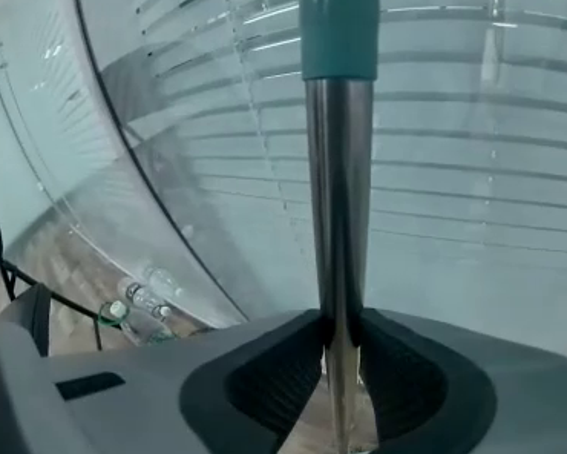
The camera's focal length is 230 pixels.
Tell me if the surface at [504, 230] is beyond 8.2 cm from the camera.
Yes
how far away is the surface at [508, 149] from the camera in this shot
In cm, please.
9.7 cm
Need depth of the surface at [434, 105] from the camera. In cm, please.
10.7 cm
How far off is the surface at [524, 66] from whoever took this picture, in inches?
2.5 in
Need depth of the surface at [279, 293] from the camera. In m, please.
0.404 m
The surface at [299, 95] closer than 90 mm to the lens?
No
